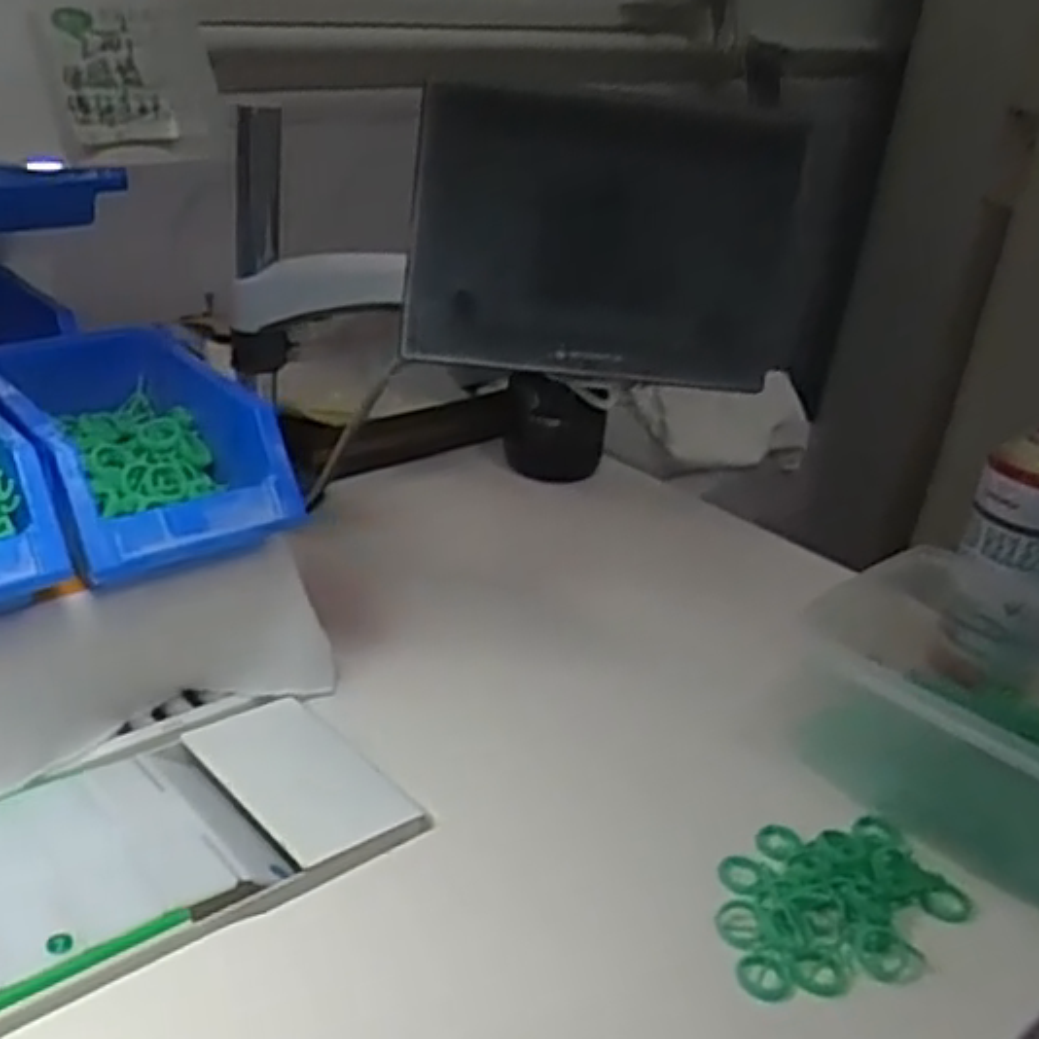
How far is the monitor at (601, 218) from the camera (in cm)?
61.9
